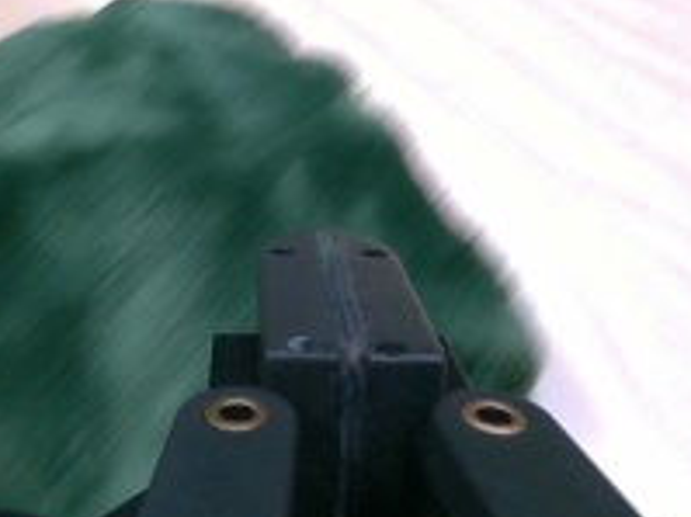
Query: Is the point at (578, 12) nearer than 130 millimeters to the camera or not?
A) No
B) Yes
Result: A
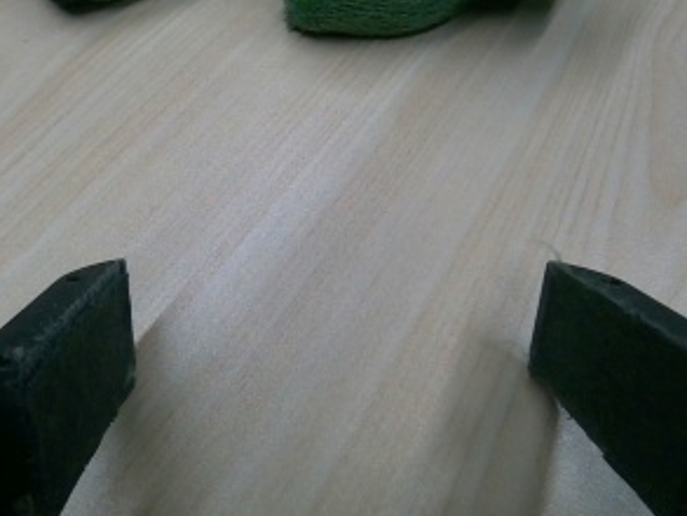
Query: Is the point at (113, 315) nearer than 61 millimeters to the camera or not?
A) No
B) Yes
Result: A
